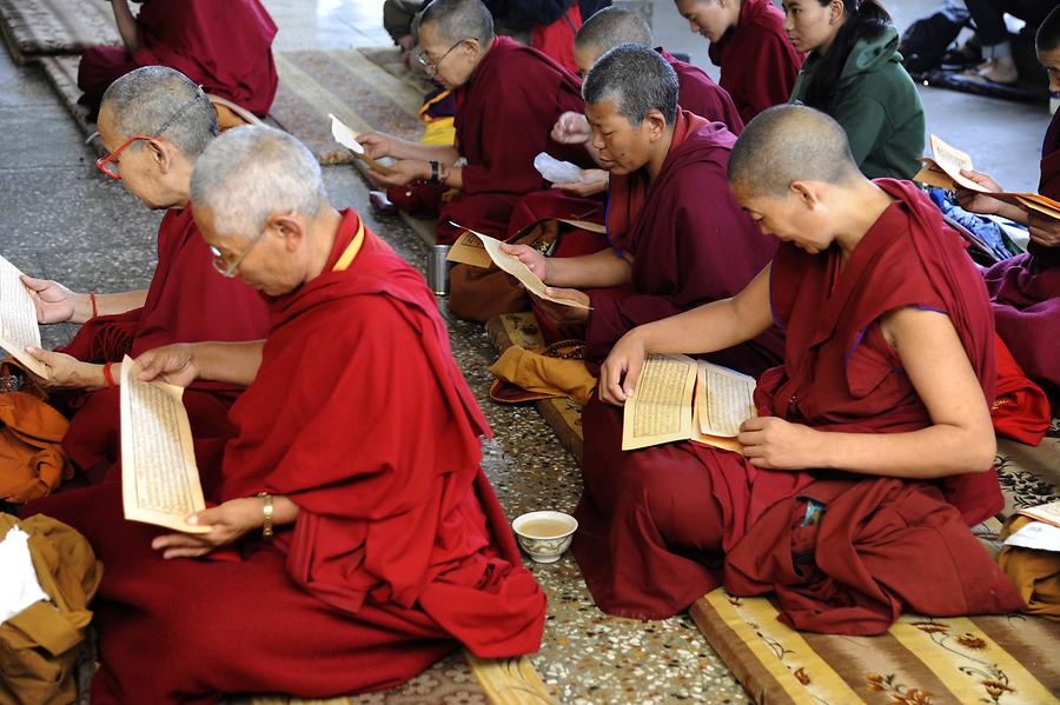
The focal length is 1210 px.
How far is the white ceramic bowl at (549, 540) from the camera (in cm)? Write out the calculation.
Opposite edges: (511, 528), (577, 528)
True span ≈ 17.7 cm
Apparent span = 577 − 511 = 66 px
Distance = focal length × true span / apparent span = 1210 × 17.7 / 66 = 324.5 cm
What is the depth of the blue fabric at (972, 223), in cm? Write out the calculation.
Opposite edges: (925, 184), (994, 263)
True span ≈ 43.6 cm
Apparent span = √((994 − 925)² + (263 − 184)²) = 105 px
Distance = focal length × true span / apparent span = 1210 × 43.6 / 105 = 502.4 cm
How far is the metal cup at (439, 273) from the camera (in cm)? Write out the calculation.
Opposite edges: (439, 244), (437, 295)
True span ≈ 21.9 cm
Apparent span = √((439 − 437)² + (295 − 244)²) = 51 px
Distance = focal length × true span / apparent span = 1210 × 21.9 / 51 = 519.6 cm
